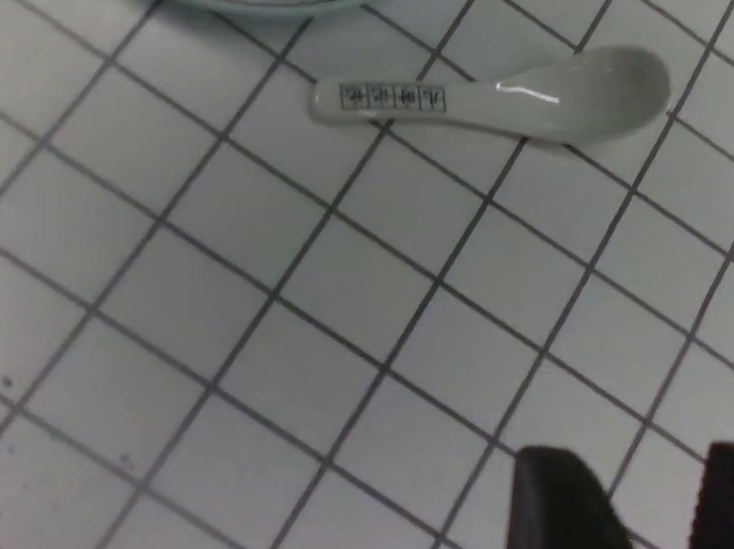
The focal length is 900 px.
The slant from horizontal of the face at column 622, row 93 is 29 deg.
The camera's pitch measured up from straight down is 21 deg.
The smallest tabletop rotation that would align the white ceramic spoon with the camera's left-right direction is 3 deg.
